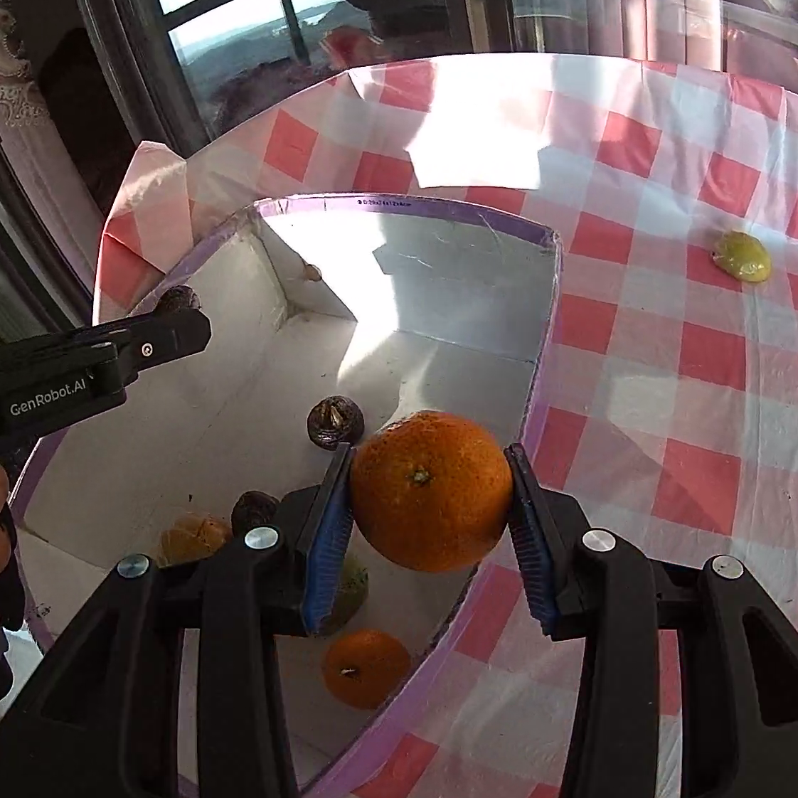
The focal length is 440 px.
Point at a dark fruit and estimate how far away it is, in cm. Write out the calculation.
Pixel: (333, 421)
Edge pixels: (307, 430), (362, 414)
Span in pixels = sqrt((362 - 307)**2 + (430 - 414)**2) = 57 px
True span ~ 3.9 cm
Depth = focal length * true span / span in pixels = 440 * 3.9 / 57 = 30.1 cm
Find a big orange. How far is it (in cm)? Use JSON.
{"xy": [432, 485], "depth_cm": 9.3}
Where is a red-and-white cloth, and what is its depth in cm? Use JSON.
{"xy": [740, 405], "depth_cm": 25.2}
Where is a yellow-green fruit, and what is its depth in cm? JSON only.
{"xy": [737, 254], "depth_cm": 31.8}
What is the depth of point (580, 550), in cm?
7.3
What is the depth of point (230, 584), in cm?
6.2
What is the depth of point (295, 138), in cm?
36.3
